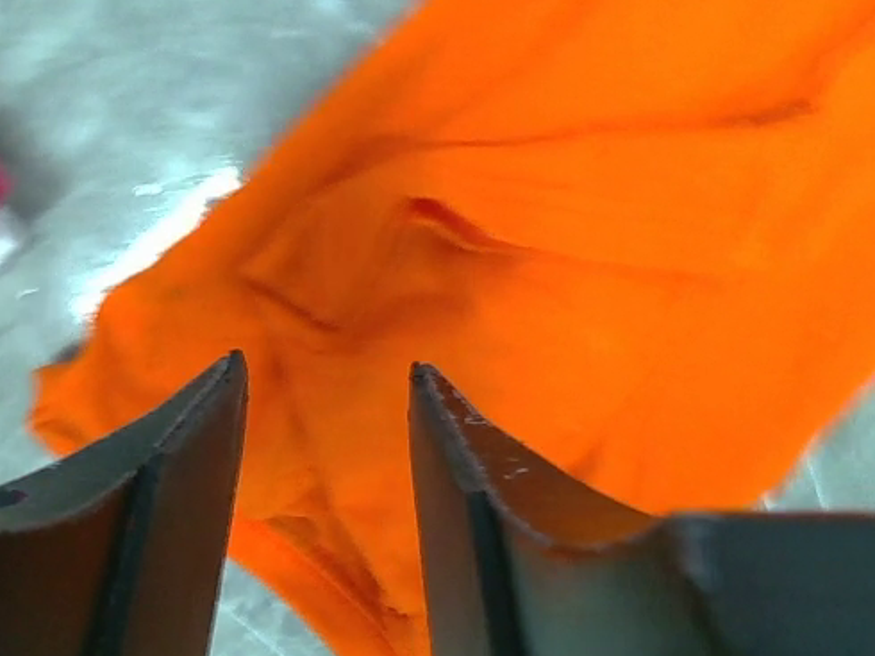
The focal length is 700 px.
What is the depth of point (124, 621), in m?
0.069
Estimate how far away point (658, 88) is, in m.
0.211
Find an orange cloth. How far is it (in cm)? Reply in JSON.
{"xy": [572, 218], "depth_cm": 21.1}
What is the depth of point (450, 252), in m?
0.217
